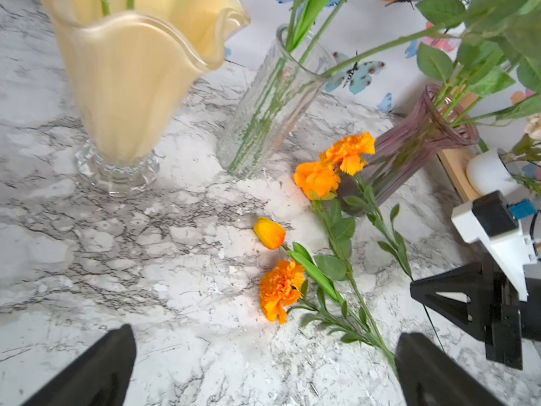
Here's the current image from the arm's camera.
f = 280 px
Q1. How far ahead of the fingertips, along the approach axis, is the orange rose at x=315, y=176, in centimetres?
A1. 33 centimetres or so.

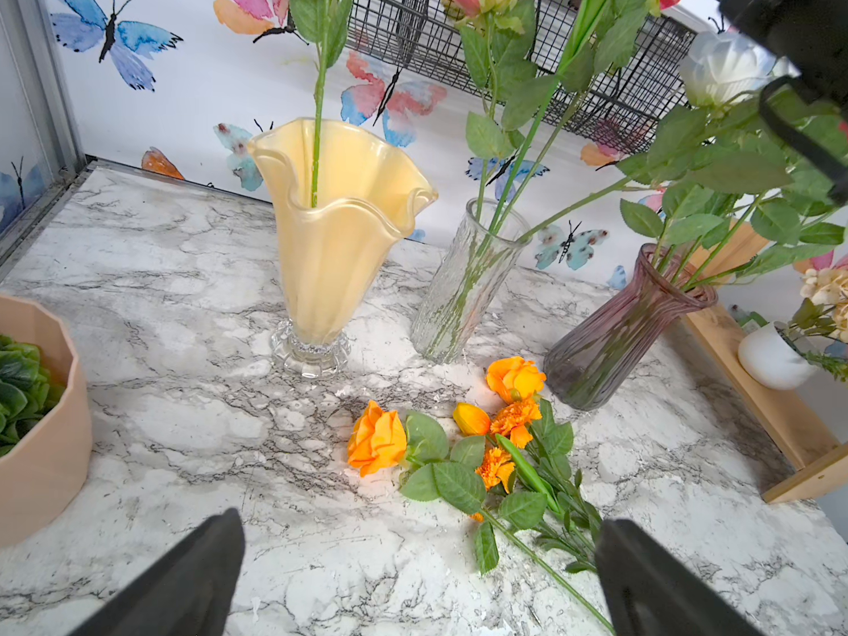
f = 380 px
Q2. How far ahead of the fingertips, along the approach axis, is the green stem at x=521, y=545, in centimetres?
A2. 18 centimetres or so.

